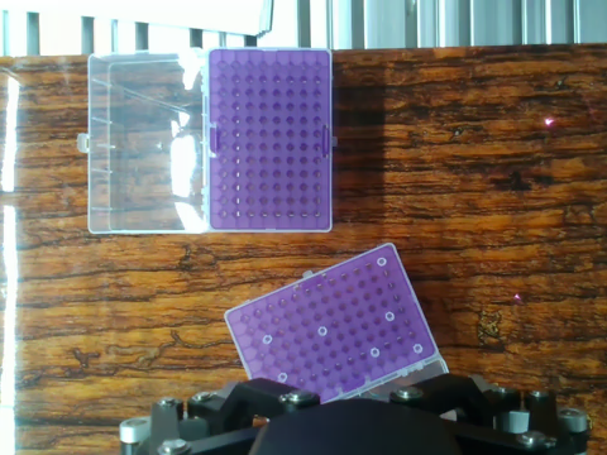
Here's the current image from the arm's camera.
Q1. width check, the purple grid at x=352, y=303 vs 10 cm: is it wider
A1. No

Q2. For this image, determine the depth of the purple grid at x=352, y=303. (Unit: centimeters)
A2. Around 38 cm

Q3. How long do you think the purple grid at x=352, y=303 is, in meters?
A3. Around 0.12 m

